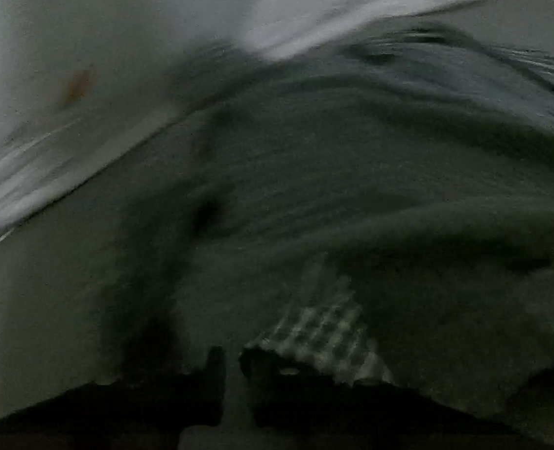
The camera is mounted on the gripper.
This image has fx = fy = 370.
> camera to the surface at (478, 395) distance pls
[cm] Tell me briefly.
The surface at (478, 395) is at a depth of 14.9 cm.
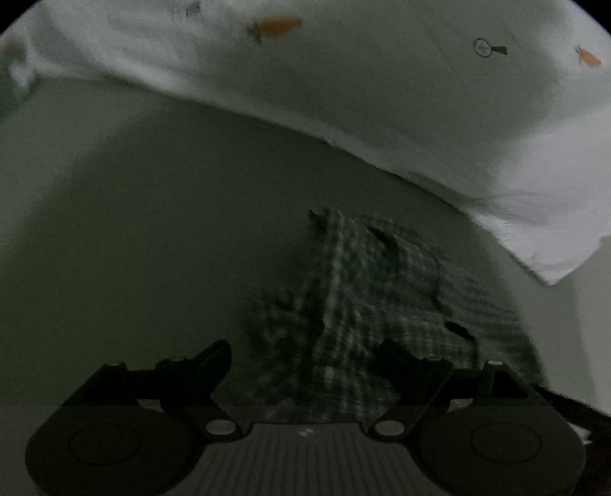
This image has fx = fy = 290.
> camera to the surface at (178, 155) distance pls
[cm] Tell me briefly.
The surface at (178, 155) is at a depth of 25.8 cm.
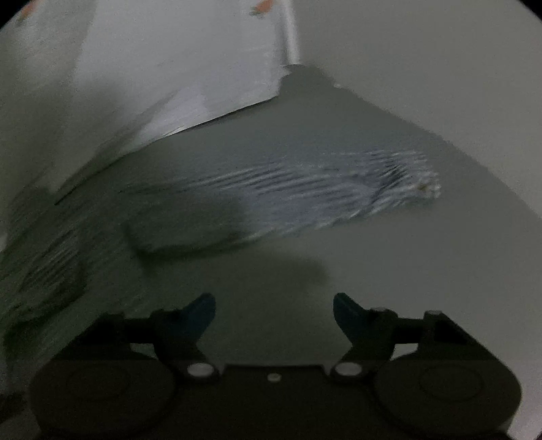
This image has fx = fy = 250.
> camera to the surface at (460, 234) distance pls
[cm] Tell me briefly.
The surface at (460, 234) is at a depth of 21.8 cm.
